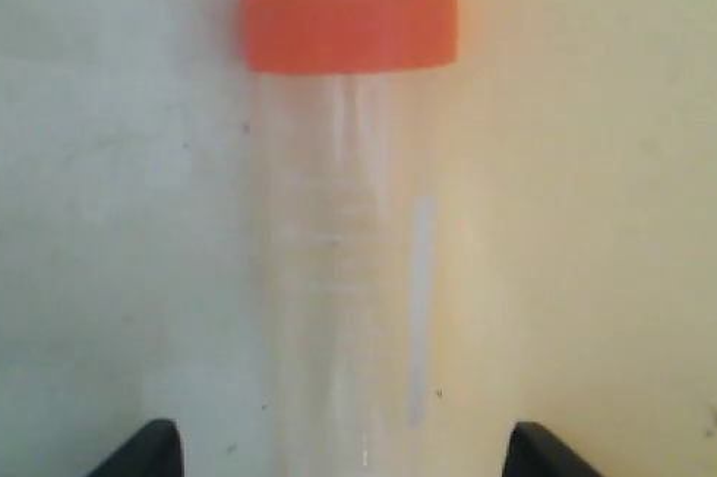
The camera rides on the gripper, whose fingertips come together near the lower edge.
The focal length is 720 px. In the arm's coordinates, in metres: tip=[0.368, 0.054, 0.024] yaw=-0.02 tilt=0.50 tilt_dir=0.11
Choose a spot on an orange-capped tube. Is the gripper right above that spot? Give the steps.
Orange-capped tube: pixel (344, 53)
Going straight down, the gripper lands at: (294, 419)
Offset right in the picture: about 0.000 m
Offset up in the picture: about 0.067 m
Picture right, in the arm's axes = (cos(yaw), sin(yaw)) = (cos(-0.02), sin(-0.02)) = (1.000, -0.020)
Picture up, in the arm's axes = (-sin(yaw), cos(yaw)) = (0.020, 1.000)
Move = offset right * picture right + offset up * picture up = 0.000 * (1.000, -0.020) + 0.067 * (0.020, 1.000) = (0.001, 0.067) m
Goal = tip + move = (0.368, 0.054) + (0.001, 0.067) = (0.369, 0.121) m
Length of the move = sqrt(0.001^2 + 0.067^2) = 0.067 m
Lined up (within 0.02 m)? 0.067 >= 0.02, so no
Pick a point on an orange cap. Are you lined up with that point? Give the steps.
Orange cap: pixel (387, 24)
Going straight down, the gripper lands at: (294, 419)
Offset right in the picture: about 0.006 m
Offset up in the picture: about 0.071 m
Picture right, in the arm's axes = (cos(yaw), sin(yaw)) = (cos(-0.02), sin(-0.02)) = (1.000, -0.020)
Picture up, in the arm's axes = (-sin(yaw), cos(yaw)) = (0.020, 1.000)
Move = offset right * picture right + offset up * picture up = 0.006 * (1.000, -0.020) + 0.071 * (0.020, 1.000) = (0.007, 0.071) m
Goal = tip + move = (0.368, 0.054) + (0.007, 0.071) = (0.375, 0.125) m
Length of the move = sqrt(0.007^2 + 0.071^2) = 0.071 m
Lined up (within 0.02 m)? 0.071 >= 0.02, so no
